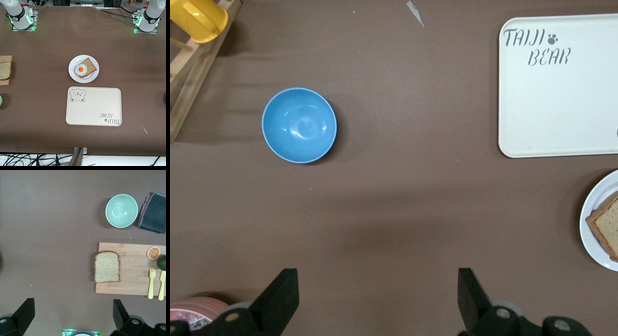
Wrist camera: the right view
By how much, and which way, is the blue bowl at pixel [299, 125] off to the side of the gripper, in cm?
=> About 17.7 cm to the left, I think.
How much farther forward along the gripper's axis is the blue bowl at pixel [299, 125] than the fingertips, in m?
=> 0.370 m forward.
